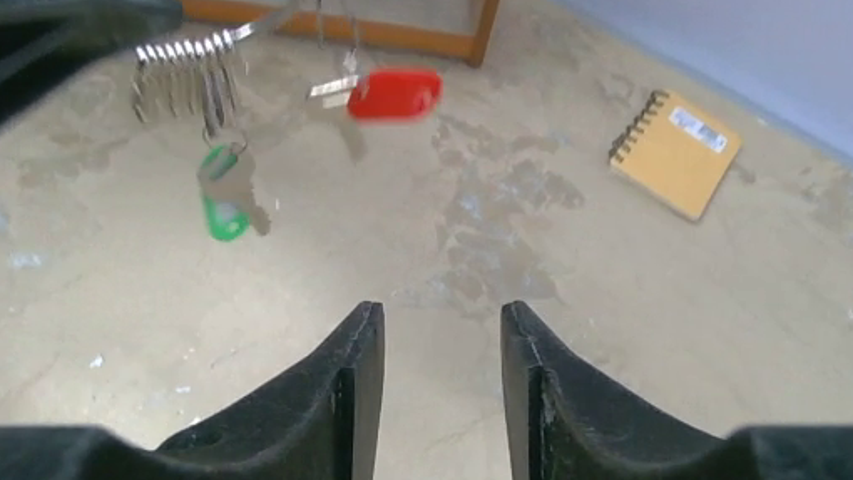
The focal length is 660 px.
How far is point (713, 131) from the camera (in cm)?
54.9
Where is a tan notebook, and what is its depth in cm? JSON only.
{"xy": [676, 151], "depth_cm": 53.2}
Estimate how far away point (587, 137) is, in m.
0.54
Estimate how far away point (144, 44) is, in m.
0.19
